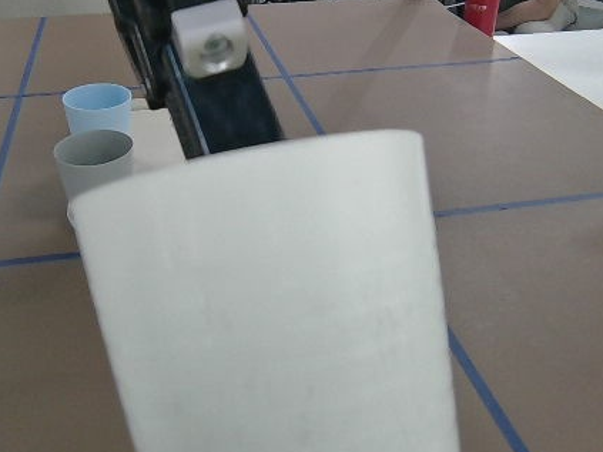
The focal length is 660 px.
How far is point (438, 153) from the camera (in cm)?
81.1
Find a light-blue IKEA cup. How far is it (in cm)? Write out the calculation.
Position in the image: (97, 104)
Opposite edges: (64, 108), (130, 108)
Apparent span = 130 - 64 = 66 px
Actual span ≈ 7.1 cm
Depth = focal length × actual span / apparent span = 660 × 7.1 / 66 = 71.0 cm
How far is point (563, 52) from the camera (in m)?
1.406
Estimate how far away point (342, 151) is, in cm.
11.9
